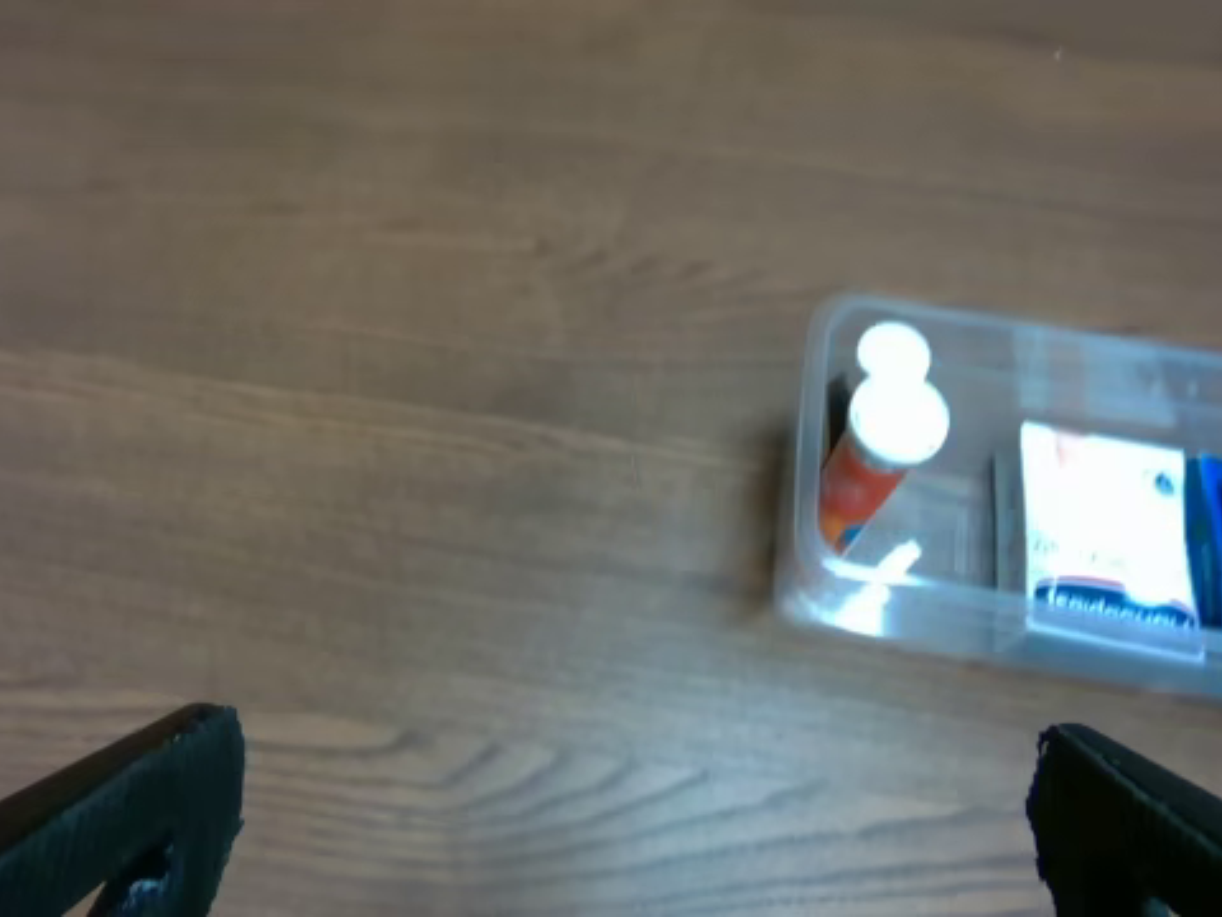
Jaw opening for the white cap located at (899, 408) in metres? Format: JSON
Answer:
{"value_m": 0.034}
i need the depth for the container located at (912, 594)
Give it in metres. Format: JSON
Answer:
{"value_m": 0.313}
